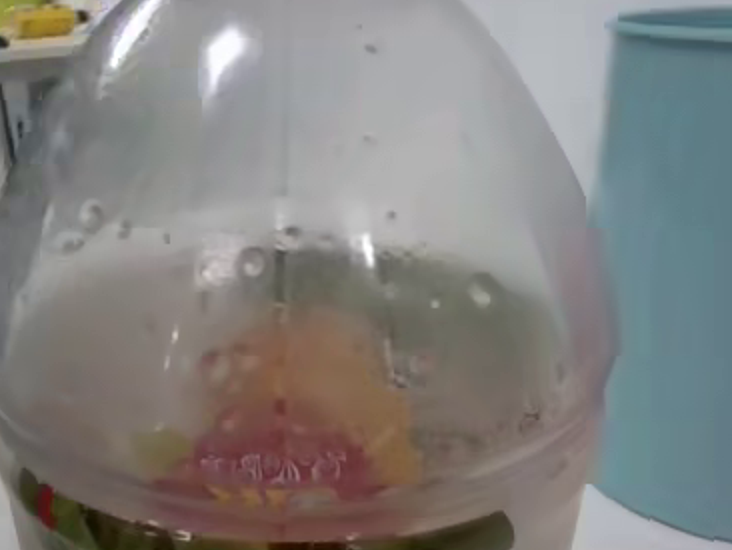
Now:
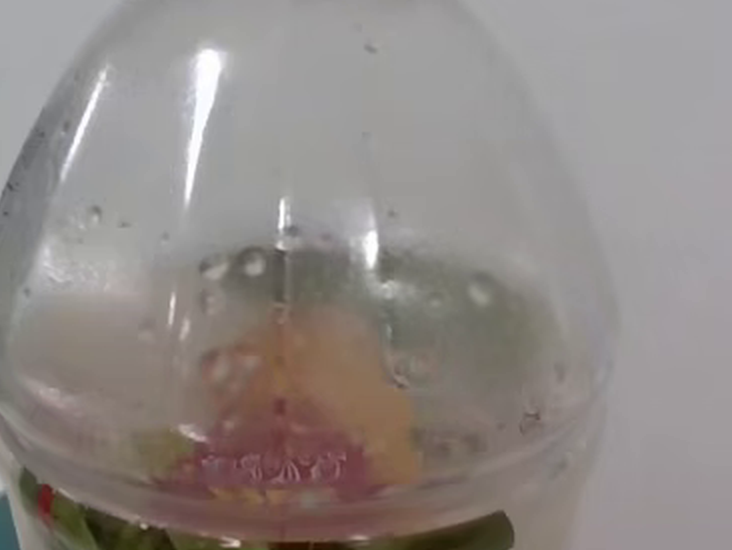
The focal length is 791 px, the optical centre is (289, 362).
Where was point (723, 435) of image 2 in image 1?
out of view
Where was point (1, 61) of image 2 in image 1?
out of view
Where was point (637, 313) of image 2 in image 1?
out of view
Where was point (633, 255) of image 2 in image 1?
out of view
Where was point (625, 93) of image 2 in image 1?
out of view
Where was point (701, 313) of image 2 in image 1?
out of view
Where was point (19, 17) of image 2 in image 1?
out of view
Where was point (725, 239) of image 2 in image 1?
out of view
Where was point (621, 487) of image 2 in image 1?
out of view
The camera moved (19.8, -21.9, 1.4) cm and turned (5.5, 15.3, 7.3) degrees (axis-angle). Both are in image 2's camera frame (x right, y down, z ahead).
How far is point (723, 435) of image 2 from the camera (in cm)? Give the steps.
Same point in image 1: out of view, so can't triangulate
Depth ≈ 24.0 cm
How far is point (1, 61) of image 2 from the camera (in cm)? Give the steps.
Same point in image 1: out of view, so can't triangulate
Depth ≈ 49.8 cm
